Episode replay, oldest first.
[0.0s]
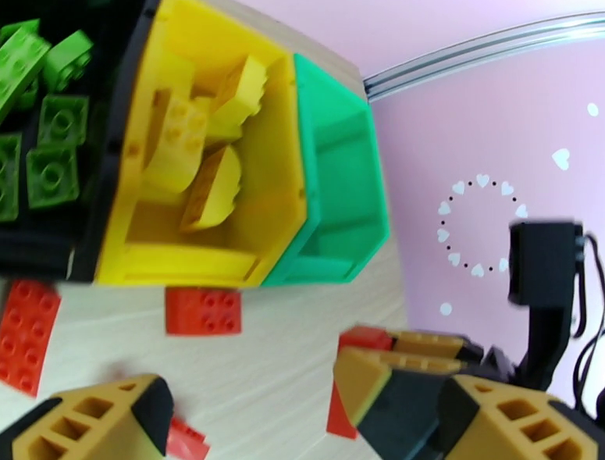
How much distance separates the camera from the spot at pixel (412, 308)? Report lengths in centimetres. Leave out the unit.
57.2
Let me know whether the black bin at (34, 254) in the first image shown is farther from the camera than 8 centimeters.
yes
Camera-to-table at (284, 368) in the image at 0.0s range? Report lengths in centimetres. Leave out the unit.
27.7
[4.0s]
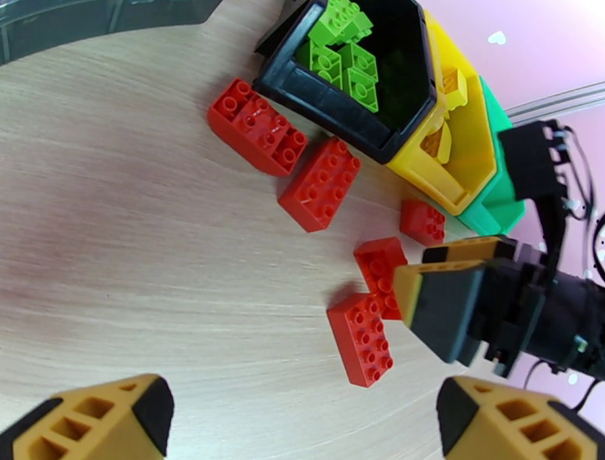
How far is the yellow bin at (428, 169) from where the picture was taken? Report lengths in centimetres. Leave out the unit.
26.0
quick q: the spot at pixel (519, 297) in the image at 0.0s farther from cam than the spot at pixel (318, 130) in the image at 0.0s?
no
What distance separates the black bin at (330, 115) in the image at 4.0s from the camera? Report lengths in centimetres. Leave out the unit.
20.7
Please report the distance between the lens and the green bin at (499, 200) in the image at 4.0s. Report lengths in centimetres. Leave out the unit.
38.0
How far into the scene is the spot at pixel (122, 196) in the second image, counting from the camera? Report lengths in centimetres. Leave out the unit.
15.3
